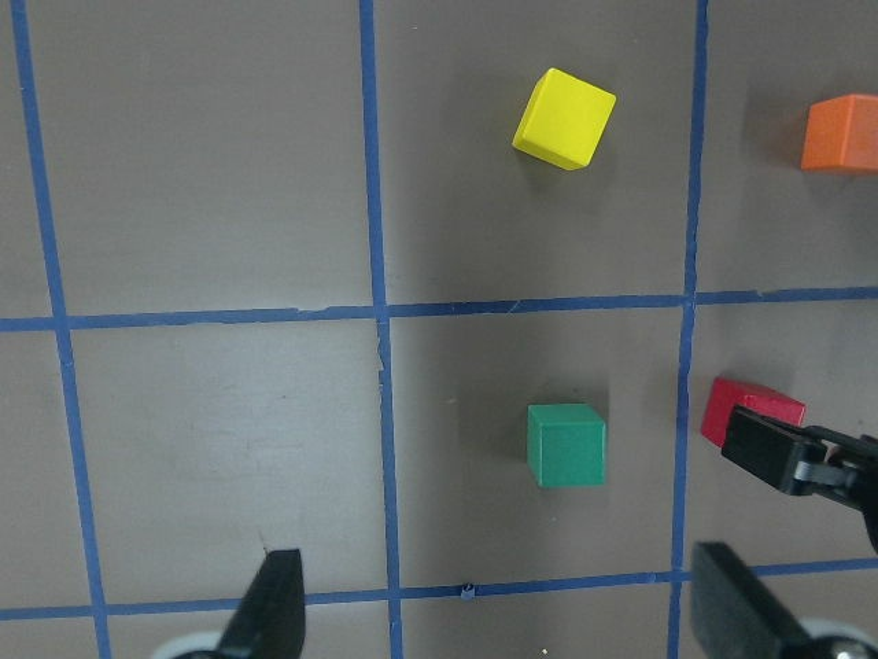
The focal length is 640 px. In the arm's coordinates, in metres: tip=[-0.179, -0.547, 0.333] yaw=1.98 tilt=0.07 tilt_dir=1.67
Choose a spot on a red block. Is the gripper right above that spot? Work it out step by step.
Red block: pixel (760, 398)
Where the gripper would land: (434, 348)
Offset right in the picture ≈ 0.236 m
Offset up in the picture ≈ -0.036 m
Picture right, in the arm's axes = (cos(yaw), sin(yaw)) = (cos(1.98), sin(1.98)) = (-0.398, 0.917)
Picture up, in the arm's axes = (-sin(yaw), cos(yaw)) = (-0.917, -0.398)
Move = offset right × picture right + offset up × picture up = 0.236 × (-0.398, 0.917) + (-0.036) × (-0.917, -0.398) = (-0.061, 0.231) m
Target = tip + move = (-0.179, -0.547) + (-0.061, 0.231) = (-0.240, -0.316) m
Distance to move = √((-0.061)² + 0.231²) = 0.239 m
Lined up (within 0.02 m)? 0.239 ≥ 0.02, so no
